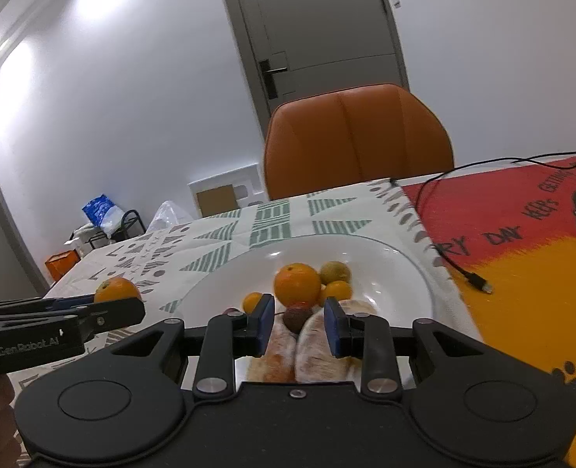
is the spot at 431,27 nearer to camera compared to the white plate at 227,282
Yes or no? No
What's the z-distance of the spot at 181,41 from the camera? Reply in plain English. Its depth is about 1346mm.
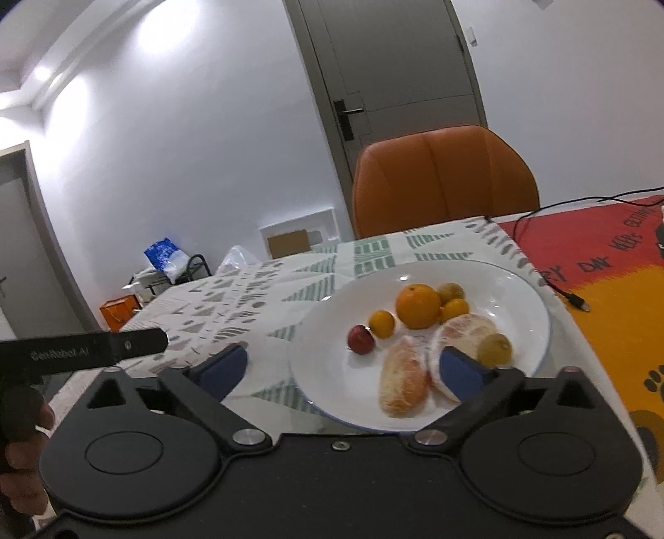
is the spot at 587,355 nearer to camera compared to the white plate at 521,290
Yes or no? Yes
What's the z-distance of the red fruit at 360,339 from the camera? Reply in plain English. Its depth is about 261mm.
